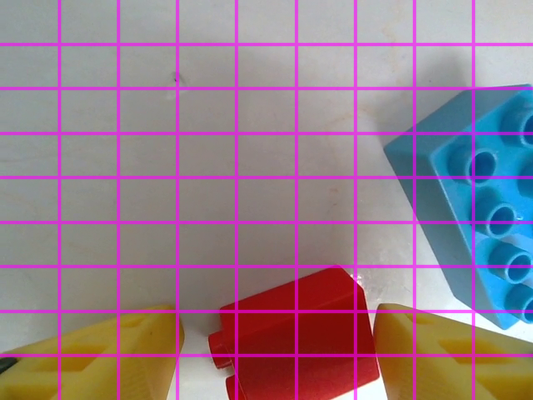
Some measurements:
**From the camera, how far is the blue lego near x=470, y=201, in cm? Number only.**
8.3

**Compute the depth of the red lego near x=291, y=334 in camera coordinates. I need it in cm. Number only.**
8.3

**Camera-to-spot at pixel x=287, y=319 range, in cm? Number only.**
8.2

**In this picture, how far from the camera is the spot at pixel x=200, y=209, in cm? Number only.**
8.7

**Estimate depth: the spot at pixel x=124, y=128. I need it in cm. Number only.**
7.8

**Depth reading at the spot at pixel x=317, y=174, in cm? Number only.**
9.2

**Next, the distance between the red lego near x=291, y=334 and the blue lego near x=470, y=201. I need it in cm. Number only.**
5.7

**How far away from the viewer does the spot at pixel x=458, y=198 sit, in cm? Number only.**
8.2

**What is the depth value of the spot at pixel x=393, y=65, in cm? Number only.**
8.9

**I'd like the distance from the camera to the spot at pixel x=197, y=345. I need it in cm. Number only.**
9.6

